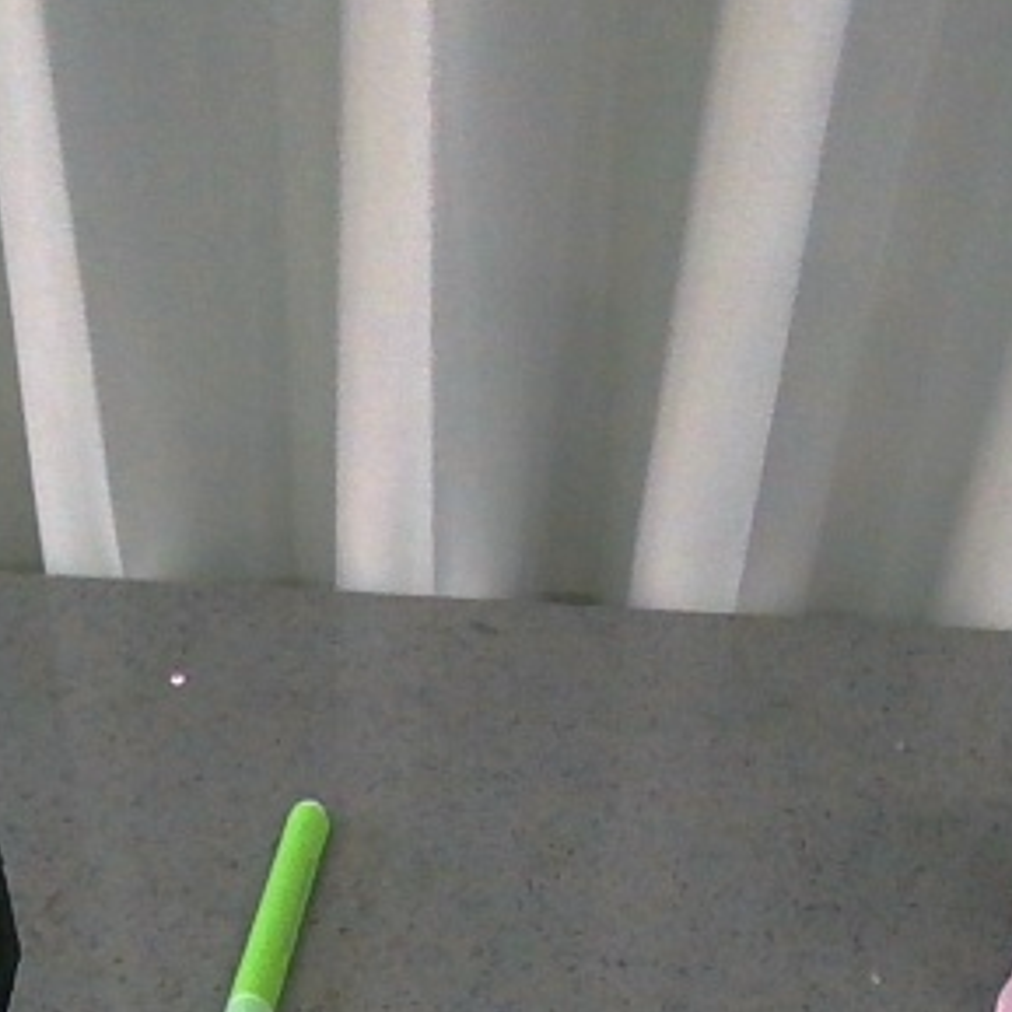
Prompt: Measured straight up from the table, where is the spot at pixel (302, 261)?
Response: It's 152 mm up.

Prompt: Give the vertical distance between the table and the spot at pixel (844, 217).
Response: Its height is 196 mm.

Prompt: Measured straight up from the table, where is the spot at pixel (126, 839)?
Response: It's 0 mm up.

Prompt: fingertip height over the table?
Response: The drop is 276 mm.

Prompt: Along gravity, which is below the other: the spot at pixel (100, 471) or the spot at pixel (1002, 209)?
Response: The spot at pixel (100, 471) is lower.

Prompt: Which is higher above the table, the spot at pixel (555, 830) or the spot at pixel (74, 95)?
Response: It's the spot at pixel (74, 95).

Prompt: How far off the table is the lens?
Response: The camera is at 347 mm.

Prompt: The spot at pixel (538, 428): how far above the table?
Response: Its height is 83 mm.

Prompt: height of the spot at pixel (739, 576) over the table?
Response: It's 22 mm up.

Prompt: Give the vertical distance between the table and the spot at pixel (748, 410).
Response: Its height is 110 mm.

